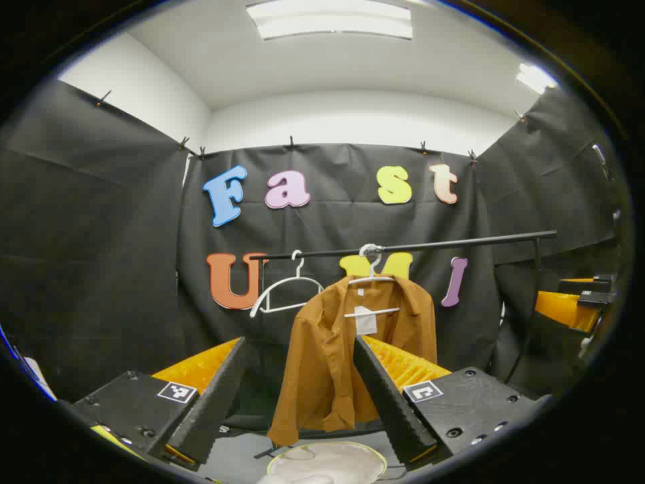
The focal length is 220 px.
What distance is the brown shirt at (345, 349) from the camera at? 43.2 cm
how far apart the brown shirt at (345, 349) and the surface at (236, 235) 78.7 cm
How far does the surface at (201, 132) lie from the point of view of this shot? 158.2 cm
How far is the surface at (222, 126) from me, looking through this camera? 162.6 cm
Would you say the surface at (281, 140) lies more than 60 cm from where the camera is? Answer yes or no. Yes
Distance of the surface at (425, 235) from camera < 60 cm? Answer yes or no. No
